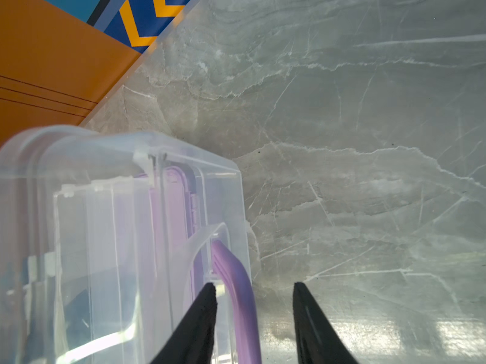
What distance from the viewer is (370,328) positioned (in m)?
0.20

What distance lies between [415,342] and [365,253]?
0.08 meters

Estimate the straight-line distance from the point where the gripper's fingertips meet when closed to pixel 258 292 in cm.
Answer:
19.2

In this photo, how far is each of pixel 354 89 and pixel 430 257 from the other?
162 millimetres

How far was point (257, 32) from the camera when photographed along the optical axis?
263 mm

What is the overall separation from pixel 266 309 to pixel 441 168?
23.4 cm

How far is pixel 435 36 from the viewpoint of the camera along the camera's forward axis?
16.7 centimetres

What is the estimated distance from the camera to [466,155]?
15.8 centimetres

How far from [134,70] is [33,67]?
184mm

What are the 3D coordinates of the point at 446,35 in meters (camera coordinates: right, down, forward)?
(0.175, -0.118, 0.163)

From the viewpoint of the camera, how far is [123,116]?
1.434 feet

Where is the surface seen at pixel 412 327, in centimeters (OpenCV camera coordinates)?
(15.4, 12.3, 18.0)

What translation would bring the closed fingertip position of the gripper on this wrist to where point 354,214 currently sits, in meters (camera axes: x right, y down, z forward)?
(0.110, -0.016, 0.109)

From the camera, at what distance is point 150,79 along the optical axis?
38.9cm

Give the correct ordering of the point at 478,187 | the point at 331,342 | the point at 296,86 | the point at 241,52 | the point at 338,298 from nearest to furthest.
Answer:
1. the point at 331,342
2. the point at 478,187
3. the point at 338,298
4. the point at 296,86
5. the point at 241,52

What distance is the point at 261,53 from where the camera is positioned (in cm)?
26.1

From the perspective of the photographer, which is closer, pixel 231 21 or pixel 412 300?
pixel 412 300

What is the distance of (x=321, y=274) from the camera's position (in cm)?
22.3

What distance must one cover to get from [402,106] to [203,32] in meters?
0.29

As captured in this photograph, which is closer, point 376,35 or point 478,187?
point 478,187

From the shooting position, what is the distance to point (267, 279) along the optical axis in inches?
10.19

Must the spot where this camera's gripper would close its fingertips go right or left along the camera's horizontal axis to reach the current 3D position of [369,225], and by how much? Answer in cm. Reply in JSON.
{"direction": "right", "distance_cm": 12.1}

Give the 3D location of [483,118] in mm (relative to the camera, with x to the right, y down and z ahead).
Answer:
(192, -48, 152)

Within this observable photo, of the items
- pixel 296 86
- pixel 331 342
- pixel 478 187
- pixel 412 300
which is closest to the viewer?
pixel 331 342

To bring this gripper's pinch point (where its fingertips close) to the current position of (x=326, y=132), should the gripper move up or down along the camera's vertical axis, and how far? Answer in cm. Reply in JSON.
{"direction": "up", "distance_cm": 9.9}

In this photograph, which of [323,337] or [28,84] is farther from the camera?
[28,84]

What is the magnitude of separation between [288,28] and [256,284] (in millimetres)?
302
